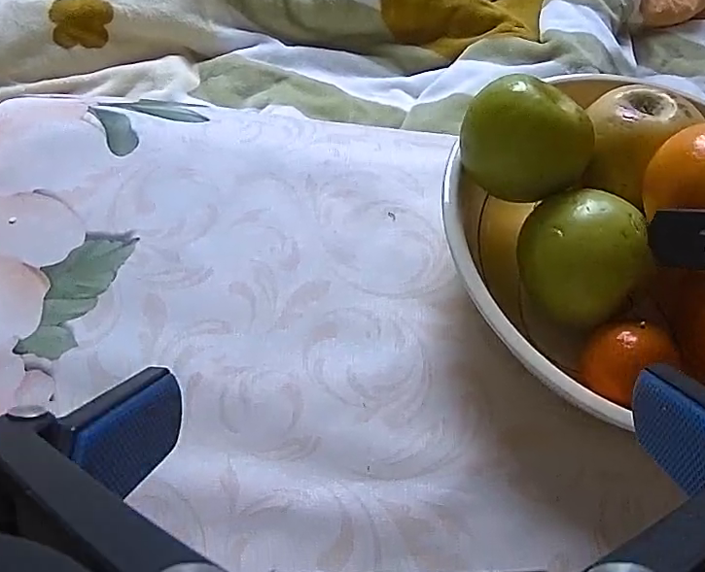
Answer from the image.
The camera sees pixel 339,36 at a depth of 65.0 cm.
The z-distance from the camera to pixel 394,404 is 25.3 cm.
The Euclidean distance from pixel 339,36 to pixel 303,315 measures 44.9 cm.
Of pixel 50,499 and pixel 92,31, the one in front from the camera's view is pixel 50,499.
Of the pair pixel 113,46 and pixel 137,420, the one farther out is pixel 113,46.
